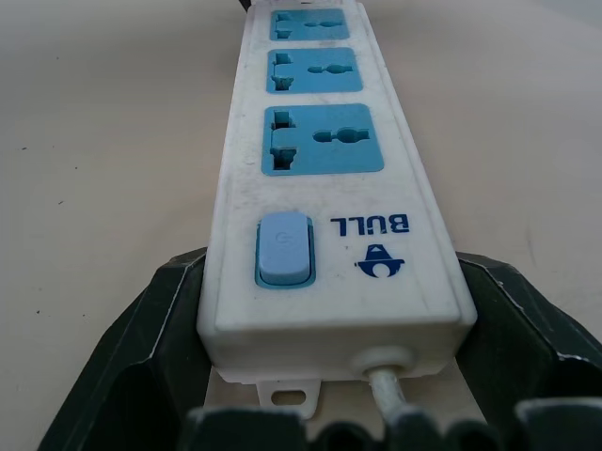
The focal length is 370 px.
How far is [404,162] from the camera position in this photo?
0.097 m

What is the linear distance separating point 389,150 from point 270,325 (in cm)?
5.9

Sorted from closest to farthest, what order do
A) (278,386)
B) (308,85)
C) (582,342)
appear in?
(582,342)
(278,386)
(308,85)

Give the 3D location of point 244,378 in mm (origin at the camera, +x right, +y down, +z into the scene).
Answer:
(-12, 34, 82)

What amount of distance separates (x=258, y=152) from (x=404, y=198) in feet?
0.133

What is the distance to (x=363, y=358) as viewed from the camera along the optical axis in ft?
0.248

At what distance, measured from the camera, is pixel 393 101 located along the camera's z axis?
11.7 centimetres

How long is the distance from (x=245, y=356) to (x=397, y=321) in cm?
3.1

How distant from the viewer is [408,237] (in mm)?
80

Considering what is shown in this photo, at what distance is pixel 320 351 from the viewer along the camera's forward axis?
75 millimetres

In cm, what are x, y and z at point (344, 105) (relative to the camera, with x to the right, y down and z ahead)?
(1.5, -3.7, 11.5)

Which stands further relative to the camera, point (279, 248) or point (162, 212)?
point (162, 212)

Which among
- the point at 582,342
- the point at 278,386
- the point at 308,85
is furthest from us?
the point at 308,85

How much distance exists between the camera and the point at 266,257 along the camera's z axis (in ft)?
0.243

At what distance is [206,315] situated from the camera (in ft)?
0.231

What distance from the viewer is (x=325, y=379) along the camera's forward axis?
84mm

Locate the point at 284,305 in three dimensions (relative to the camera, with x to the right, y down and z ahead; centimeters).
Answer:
(-0.2, 1.5, 7.0)

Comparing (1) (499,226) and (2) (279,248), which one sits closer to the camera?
(2) (279,248)

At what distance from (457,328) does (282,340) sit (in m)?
0.033

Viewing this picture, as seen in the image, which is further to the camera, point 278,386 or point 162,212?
point 162,212

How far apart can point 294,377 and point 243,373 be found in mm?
12

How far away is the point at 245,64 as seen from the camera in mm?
135
